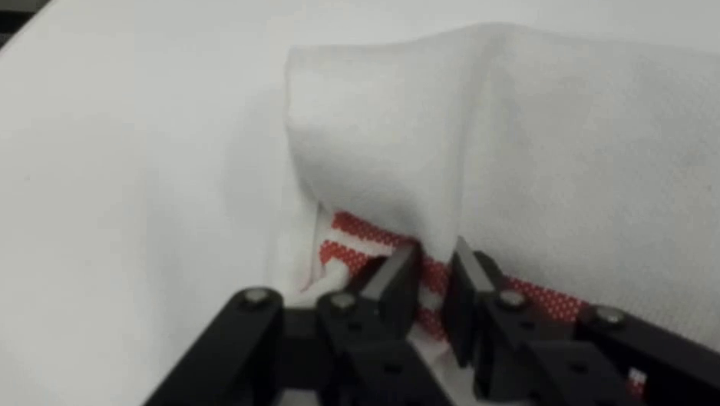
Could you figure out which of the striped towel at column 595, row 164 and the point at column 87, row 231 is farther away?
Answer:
point at column 87, row 231
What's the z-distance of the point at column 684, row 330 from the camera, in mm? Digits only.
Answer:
158
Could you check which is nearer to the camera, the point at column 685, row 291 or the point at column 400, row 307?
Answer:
point at column 400, row 307
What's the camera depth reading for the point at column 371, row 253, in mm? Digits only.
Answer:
173
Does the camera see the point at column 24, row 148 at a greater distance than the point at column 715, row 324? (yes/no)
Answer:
yes
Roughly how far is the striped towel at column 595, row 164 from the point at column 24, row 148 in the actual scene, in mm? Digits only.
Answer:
203
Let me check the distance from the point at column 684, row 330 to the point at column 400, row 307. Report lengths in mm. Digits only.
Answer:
85
